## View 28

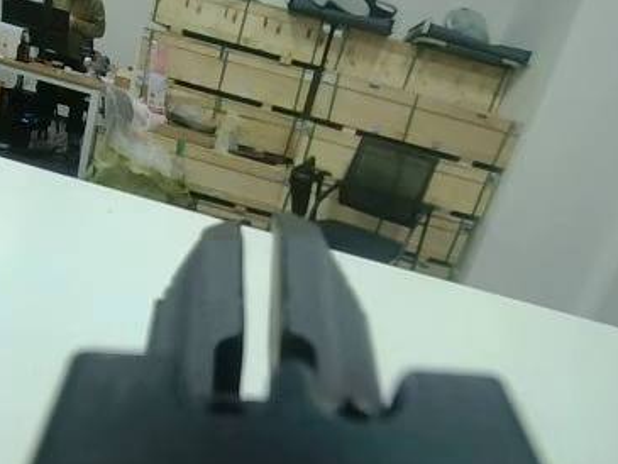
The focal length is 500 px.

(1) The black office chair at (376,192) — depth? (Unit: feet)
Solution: approximately 8.7 ft
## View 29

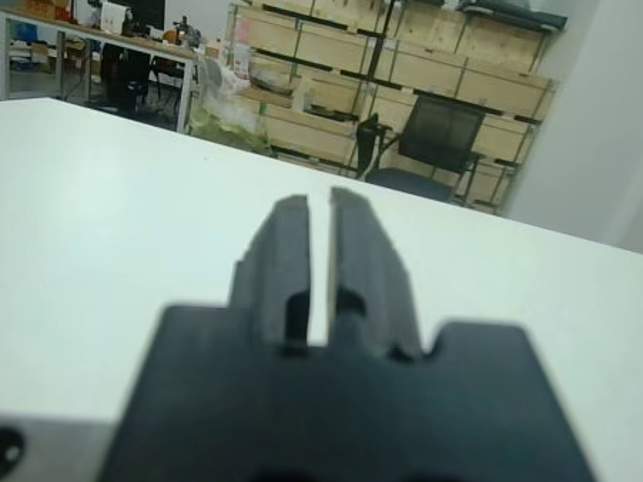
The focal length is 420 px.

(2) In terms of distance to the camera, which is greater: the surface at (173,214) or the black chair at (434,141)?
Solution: the black chair at (434,141)
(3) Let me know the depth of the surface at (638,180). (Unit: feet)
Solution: approximately 8.2 ft
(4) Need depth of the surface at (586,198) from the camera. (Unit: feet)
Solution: approximately 8.4 ft
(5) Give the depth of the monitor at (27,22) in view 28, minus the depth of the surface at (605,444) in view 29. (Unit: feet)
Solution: 9.9 ft
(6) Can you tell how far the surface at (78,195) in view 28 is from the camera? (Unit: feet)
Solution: approximately 1.9 ft
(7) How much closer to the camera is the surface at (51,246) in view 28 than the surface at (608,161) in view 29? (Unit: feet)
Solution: 6.8 ft
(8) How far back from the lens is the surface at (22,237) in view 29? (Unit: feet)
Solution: approximately 1.0 ft
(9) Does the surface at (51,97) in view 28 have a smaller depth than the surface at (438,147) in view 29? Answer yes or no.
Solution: no
